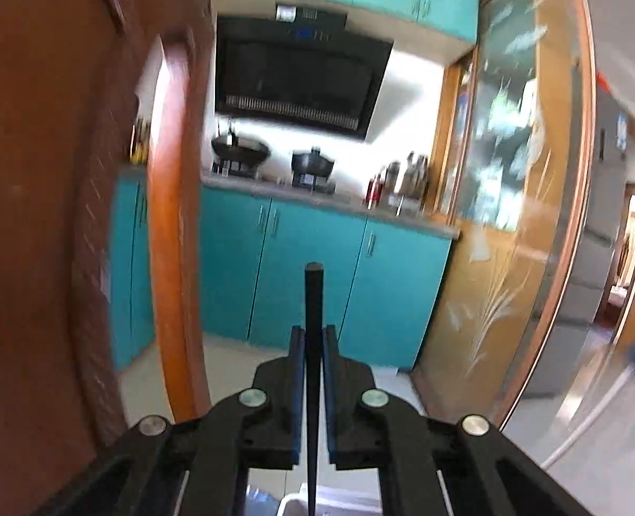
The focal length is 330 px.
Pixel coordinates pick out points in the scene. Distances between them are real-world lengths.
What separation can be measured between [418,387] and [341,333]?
471 millimetres

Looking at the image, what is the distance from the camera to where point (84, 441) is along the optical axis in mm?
111

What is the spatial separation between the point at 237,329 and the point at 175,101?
1.386 meters

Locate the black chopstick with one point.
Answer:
(313, 389)

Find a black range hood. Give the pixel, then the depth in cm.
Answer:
[299, 73], 149.3 cm

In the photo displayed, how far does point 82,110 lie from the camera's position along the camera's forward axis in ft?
0.354

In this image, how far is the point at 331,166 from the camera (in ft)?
5.138

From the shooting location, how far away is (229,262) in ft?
4.615

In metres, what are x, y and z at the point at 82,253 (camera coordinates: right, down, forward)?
(-0.109, -0.002, 0.122)

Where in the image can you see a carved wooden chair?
(8,179)

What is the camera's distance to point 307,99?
160.9 centimetres

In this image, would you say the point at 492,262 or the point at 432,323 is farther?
the point at 432,323

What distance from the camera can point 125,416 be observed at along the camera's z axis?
14.4 centimetres

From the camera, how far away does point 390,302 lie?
1.460m

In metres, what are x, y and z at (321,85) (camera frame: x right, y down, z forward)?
(0.023, -0.910, 1.536)

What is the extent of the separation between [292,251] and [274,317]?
32.1cm

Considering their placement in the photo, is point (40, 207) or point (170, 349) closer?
point (40, 207)

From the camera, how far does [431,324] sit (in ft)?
4.935

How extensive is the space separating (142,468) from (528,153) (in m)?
1.248
